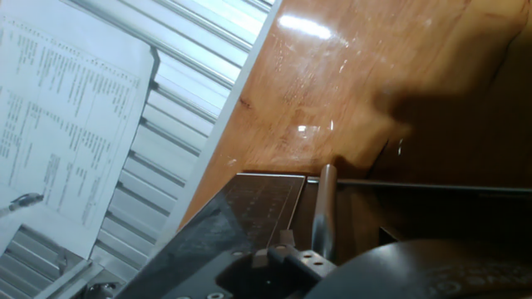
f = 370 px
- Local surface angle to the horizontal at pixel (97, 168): 2°
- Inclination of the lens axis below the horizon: 73°
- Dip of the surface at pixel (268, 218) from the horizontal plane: 87°
